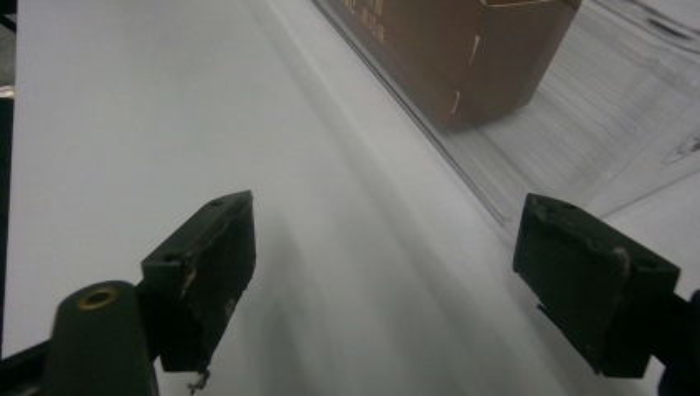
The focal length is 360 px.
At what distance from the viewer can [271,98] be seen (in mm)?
171

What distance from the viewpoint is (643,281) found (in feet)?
0.20

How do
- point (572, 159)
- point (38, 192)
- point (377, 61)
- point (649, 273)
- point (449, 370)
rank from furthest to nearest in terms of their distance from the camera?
point (377, 61) > point (572, 159) > point (38, 192) > point (449, 370) > point (649, 273)

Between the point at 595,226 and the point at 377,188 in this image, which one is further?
the point at 377,188

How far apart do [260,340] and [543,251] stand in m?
0.08

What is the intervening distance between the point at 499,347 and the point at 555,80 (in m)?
0.15

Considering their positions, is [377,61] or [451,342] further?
[377,61]

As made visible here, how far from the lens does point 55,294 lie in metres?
0.11

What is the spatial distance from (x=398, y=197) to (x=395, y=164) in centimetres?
1.7

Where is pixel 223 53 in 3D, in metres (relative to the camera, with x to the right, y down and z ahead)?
(-0.067, -0.077, 0.191)

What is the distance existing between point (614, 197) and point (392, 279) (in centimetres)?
10.2

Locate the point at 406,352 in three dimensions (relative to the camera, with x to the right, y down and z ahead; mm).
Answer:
(17, 46, 107)

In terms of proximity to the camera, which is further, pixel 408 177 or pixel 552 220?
pixel 408 177

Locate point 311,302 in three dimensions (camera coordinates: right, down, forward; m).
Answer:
(-0.012, 0.034, 0.114)

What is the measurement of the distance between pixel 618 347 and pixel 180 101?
17.8cm

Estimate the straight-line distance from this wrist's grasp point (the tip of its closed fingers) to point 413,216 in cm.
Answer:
2.8

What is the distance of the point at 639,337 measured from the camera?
0.218 ft

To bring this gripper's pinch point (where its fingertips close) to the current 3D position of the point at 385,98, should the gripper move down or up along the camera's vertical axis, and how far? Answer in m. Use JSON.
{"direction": "up", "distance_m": 0.055}

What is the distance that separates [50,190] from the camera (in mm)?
134

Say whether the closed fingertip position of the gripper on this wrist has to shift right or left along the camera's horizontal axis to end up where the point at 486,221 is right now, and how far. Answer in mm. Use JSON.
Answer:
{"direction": "right", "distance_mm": 43}

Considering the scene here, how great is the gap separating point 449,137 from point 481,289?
0.233 ft

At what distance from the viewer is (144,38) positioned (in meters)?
0.20

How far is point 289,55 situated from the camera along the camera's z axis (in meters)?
0.19

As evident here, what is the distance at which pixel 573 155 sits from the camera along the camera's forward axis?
0.16 meters

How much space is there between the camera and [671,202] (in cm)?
14.8

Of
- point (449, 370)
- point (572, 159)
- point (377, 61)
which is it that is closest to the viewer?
point (449, 370)

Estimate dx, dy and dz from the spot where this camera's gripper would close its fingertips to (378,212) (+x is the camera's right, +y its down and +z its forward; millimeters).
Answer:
(2, -1, 24)
